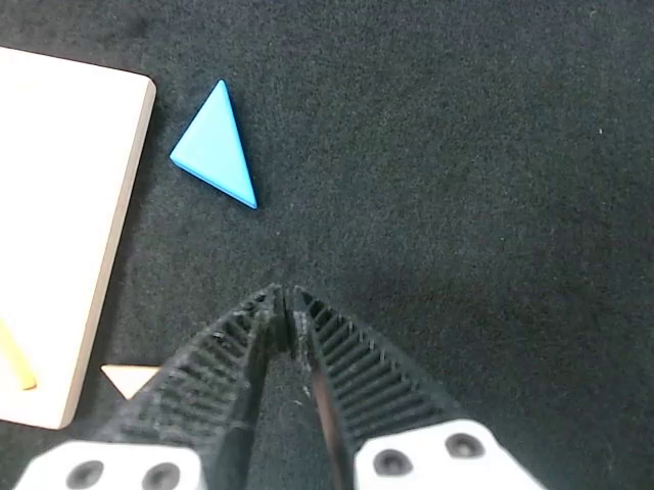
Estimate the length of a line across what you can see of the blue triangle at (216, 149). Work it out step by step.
Real span ≈ 2.5 cm
Endpoints: (171, 161), (242, 143)
Span in the image = √((242 − 171)² + (161 − 143)²) = 73 px
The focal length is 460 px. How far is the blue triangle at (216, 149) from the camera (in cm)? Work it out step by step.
Depth = focal length × real span ÷ span in the image = 460 × 2.5 ÷ 73 = 15.8 cm
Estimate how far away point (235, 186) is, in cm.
15.9
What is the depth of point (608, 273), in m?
0.17
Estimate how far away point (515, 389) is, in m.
0.16
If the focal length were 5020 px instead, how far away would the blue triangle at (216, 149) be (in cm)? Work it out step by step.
Depth = focal length × real span ÷ span in the image = 5020 × 2.5 ÷ 73 = 171.9 cm
